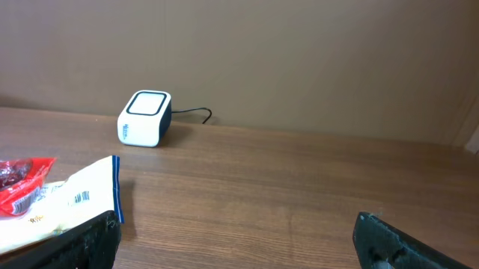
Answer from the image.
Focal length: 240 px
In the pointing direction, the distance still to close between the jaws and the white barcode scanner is 382 mm.
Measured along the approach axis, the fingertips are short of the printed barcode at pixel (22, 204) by 146 mm.
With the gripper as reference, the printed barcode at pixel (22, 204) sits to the left.
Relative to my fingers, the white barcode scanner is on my left.
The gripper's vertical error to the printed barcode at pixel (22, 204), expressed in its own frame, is 120 mm down.
